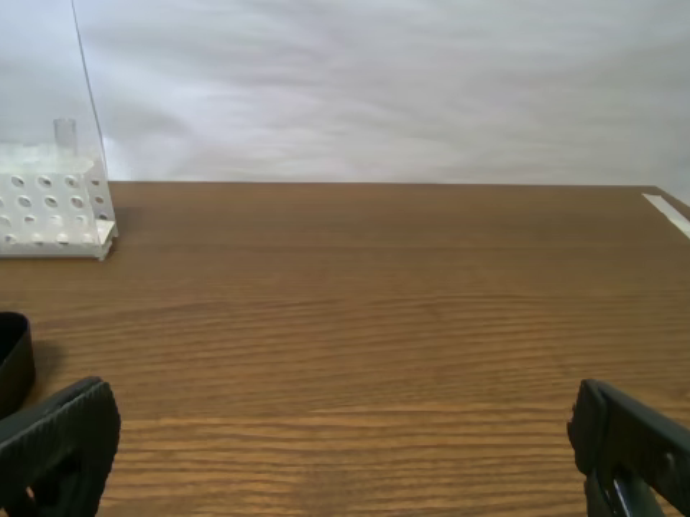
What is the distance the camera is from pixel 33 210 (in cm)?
42.3

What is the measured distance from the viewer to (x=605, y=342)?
39.2cm

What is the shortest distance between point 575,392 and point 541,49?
432 millimetres

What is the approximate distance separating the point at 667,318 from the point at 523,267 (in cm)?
13.2

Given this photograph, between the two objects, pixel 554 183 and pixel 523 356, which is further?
pixel 554 183

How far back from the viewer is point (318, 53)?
553 mm

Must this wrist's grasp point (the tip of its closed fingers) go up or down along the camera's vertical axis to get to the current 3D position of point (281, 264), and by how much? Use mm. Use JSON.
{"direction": "up", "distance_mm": 25}

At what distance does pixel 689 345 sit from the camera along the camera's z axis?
39.5 cm

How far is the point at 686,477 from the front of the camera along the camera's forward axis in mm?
67

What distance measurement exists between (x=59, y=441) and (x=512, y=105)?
25.06 inches

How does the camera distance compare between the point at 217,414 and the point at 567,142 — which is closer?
the point at 217,414

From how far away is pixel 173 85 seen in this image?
1.807 feet

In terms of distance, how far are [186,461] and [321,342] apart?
0.13 metres

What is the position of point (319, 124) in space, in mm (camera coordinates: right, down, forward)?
(-32, -170, 597)

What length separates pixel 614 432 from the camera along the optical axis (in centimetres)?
8.3

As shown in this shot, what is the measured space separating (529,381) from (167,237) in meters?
0.37

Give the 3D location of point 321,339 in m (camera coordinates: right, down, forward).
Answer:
(-0.019, 0.065, 0.374)

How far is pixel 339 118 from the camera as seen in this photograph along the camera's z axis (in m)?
0.60

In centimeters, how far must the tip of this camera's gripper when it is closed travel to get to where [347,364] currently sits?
25.9

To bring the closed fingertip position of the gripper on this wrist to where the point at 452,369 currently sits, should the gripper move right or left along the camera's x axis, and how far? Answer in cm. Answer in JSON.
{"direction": "right", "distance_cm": 8.1}

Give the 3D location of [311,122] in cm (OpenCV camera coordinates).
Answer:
(-4.3, -17.1, 59.5)

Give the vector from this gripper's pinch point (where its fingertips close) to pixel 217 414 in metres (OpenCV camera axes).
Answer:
(-0.083, 0.071, 0.207)

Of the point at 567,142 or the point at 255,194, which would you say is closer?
the point at 255,194

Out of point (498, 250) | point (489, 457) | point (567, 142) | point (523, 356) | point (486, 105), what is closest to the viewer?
point (489, 457)

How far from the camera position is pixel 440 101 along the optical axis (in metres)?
0.60

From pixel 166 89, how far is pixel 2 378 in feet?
1.27

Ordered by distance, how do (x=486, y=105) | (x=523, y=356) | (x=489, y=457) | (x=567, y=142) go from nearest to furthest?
(x=489, y=457)
(x=523, y=356)
(x=486, y=105)
(x=567, y=142)
